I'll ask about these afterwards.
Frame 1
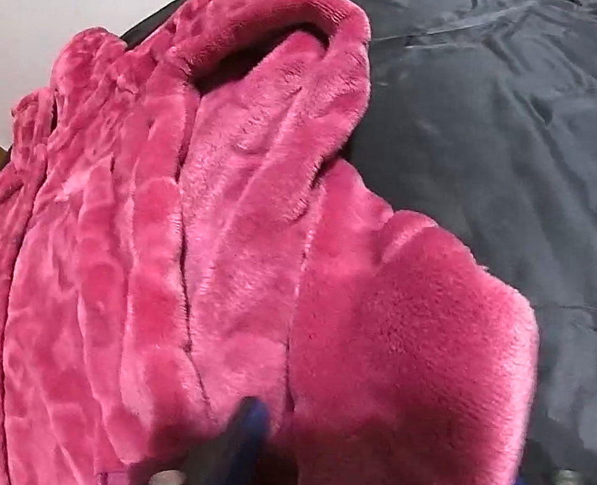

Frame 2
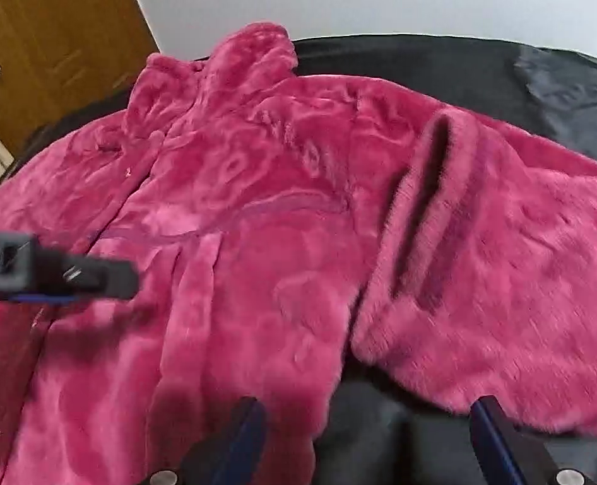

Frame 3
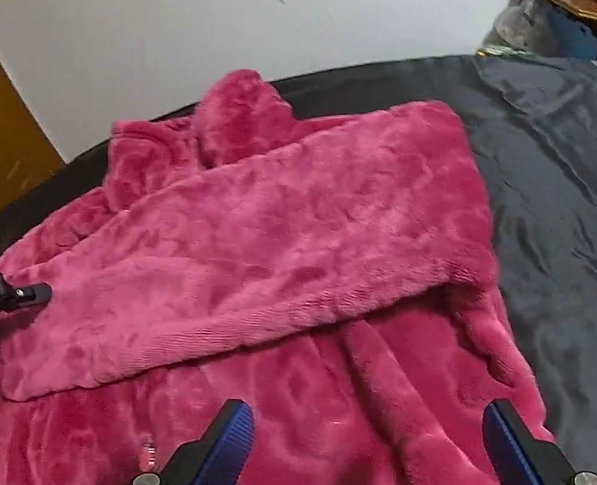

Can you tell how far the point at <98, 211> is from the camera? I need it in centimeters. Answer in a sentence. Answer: The point at <98, 211> lies at roughly 36.2 centimetres from the camera.
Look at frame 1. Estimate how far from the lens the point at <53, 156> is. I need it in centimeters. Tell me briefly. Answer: The depth of the point at <53, 156> is 31.3 centimetres.
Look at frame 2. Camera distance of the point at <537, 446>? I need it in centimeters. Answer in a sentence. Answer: The distance between the lens and the point at <537, 446> is 7.3 centimetres.
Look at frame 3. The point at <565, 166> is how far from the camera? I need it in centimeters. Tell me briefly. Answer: The depth of the point at <565, 166> is 28.0 centimetres.
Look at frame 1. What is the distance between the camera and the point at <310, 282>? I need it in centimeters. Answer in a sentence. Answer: The camera is separated from the point at <310, 282> by 11.9 centimetres.
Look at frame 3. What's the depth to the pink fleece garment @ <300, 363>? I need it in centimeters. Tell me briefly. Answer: The depth of the pink fleece garment @ <300, 363> is 21.5 centimetres.
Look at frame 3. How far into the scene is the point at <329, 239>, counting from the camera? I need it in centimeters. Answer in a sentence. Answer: The distance between the lens and the point at <329, 239> is 24.7 centimetres.
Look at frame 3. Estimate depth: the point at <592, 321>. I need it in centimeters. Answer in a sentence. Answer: The distance from the camera to the point at <592, 321> is 19.2 centimetres.
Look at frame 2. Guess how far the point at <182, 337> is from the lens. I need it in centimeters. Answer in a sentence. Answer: The point at <182, 337> has a depth from the camera of 18.8 centimetres.
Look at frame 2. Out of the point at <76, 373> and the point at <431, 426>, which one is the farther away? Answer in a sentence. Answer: Of the point at <76, 373> and the point at <431, 426>, the one farther from the camera is the point at <76, 373>.
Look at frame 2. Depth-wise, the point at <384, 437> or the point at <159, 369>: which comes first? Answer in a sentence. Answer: Of the point at <159, 369> and the point at <384, 437>, the one nearer the lens is the point at <384, 437>.
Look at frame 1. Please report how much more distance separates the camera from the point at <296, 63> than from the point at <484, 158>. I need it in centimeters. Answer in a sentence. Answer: How much farther the point at <296, 63> is than the point at <484, 158> from the camera: 2.2 centimetres.
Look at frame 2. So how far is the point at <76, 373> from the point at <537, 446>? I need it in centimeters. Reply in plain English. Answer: Straight-line distance, the point at <76, 373> to the point at <537, 446>: 24.9 centimetres.
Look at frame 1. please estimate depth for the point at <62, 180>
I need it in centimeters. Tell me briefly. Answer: The scene depth at the point at <62, 180> is 28.1 centimetres.
